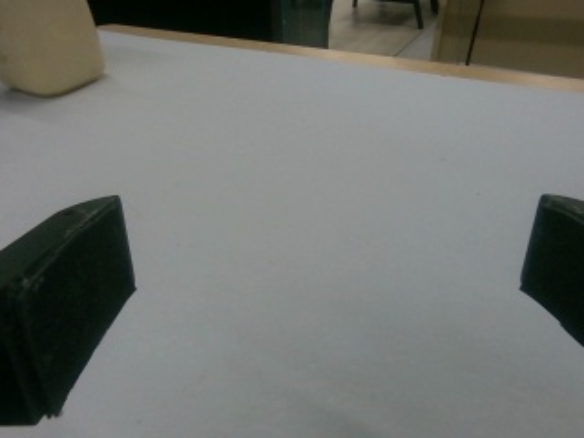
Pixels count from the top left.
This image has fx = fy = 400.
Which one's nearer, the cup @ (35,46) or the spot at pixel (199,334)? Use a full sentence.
Between the cup @ (35,46) and the spot at pixel (199,334), the one that comes first in depth is the spot at pixel (199,334).
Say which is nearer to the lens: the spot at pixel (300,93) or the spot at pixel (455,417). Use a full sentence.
In this photo, of the spot at pixel (300,93) and the spot at pixel (455,417), the one closer to the camera is the spot at pixel (455,417).
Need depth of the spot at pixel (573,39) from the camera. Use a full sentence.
From the viewpoint of this photo, the spot at pixel (573,39) is 1265 millimeters away.
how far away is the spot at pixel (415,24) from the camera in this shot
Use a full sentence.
Looking through the camera, the spot at pixel (415,24) is about 3206 millimeters away.
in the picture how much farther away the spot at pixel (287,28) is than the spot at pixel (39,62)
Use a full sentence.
Along the depth axis, the spot at pixel (287,28) lies beyond the spot at pixel (39,62) by 1314 millimeters.
